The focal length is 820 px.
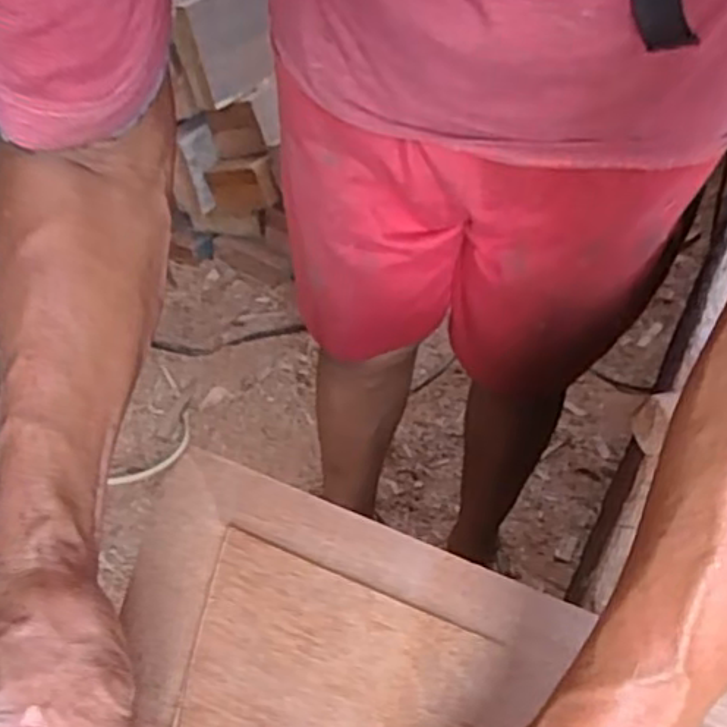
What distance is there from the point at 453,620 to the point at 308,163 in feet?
1.363

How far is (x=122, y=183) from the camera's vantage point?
0.413m

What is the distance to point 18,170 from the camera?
0.389 metres

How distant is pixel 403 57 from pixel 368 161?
102 mm

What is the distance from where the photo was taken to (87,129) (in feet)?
1.262

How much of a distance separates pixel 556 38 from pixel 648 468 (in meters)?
0.249

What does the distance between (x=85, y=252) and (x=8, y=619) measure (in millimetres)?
175

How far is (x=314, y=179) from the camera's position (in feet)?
2.281

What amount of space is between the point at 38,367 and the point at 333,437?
0.598 meters

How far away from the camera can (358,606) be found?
389mm

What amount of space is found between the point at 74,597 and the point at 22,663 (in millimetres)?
32

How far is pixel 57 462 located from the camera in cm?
34.2

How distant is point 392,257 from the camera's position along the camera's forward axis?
716 millimetres

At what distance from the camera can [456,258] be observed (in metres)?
0.767

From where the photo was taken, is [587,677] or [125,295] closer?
[587,677]

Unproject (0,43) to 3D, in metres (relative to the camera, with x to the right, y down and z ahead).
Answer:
(-0.141, -0.118, 0.344)

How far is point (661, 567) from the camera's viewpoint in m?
0.284

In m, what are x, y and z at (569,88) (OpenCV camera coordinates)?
(0.122, -0.157, 0.543)

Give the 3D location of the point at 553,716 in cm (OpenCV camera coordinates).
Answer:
(7.5, 14.0, 30.4)
